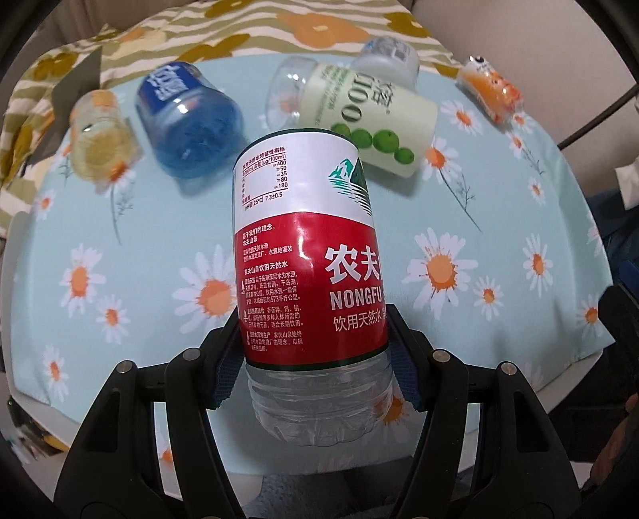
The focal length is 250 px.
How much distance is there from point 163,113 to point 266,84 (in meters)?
0.128

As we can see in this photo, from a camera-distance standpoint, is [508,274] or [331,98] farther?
[508,274]

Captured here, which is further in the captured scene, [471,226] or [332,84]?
[471,226]

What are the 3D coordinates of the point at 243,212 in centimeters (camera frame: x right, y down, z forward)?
(-2.7, -1.1, 8.7)

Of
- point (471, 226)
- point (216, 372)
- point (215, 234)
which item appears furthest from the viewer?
point (471, 226)

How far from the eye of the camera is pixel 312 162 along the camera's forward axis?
3.33 inches

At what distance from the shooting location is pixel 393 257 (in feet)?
0.531

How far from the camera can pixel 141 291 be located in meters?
0.137

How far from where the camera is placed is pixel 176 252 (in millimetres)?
148

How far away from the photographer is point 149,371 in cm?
6.2

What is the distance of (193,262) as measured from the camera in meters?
0.148

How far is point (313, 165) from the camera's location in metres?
0.084

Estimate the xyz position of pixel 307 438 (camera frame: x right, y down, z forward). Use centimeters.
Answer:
(-0.4, 6.9, 6.8)

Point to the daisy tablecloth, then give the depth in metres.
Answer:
[499,223], 0.183 metres

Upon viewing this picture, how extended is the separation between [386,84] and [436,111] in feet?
0.121

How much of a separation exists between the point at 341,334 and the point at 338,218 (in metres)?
0.038

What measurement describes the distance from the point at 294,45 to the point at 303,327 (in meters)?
0.707

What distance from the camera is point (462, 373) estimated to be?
61mm
